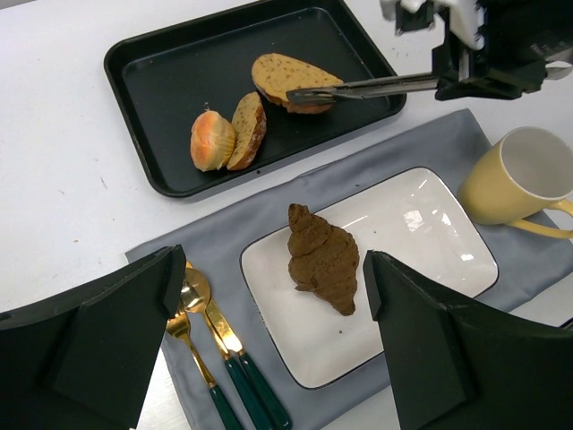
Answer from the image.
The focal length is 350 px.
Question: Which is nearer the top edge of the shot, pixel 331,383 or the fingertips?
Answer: The fingertips are nearer the top of the shot than pixel 331,383.

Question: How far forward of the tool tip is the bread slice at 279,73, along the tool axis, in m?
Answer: Approx. 0.33 meters.

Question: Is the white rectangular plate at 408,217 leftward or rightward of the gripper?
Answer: Hmm, right.

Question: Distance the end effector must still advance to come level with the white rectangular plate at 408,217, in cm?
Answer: 18 centimeters more.

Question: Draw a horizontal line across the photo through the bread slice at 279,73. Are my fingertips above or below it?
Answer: The fingertips appear below the bread slice at 279,73 in the photo.

